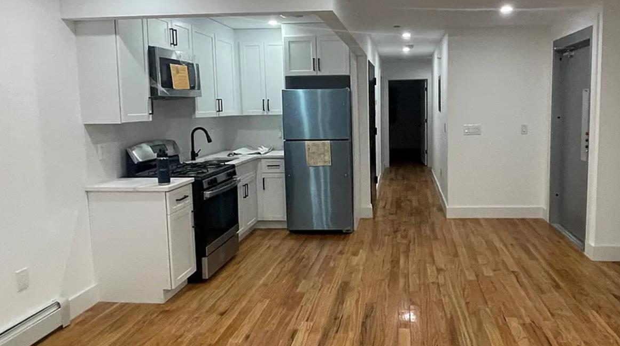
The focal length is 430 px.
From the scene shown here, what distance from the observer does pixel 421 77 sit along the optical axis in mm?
9336

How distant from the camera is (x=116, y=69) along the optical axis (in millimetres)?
3324

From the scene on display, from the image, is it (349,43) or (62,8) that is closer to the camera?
(62,8)

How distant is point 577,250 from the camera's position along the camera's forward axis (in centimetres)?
382

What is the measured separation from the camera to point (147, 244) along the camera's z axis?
3.37m

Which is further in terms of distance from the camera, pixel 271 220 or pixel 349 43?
pixel 271 220

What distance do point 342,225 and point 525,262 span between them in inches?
76.0

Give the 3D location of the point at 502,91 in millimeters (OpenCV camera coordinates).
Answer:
(2298, -970, 4784)

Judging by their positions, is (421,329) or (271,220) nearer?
(421,329)

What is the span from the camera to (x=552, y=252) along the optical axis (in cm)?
380

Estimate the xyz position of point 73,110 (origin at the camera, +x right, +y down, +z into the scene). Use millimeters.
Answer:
(-1620, -450, 3309)

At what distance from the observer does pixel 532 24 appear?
4.42 meters

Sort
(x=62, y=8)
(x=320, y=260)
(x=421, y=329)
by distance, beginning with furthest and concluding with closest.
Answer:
(x=320, y=260) → (x=62, y=8) → (x=421, y=329)

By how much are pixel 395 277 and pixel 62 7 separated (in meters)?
3.13

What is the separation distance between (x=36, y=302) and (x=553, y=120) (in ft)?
15.9

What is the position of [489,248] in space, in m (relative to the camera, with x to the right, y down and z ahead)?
(1.77, 0.74, 4.03)

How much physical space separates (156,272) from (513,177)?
3.94m

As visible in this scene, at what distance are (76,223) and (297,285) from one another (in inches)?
64.3

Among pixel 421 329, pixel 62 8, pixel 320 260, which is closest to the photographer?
pixel 421 329

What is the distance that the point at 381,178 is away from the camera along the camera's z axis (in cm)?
815

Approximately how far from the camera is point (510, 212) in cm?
499

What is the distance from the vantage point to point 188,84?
4060mm

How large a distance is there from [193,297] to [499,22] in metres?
3.96
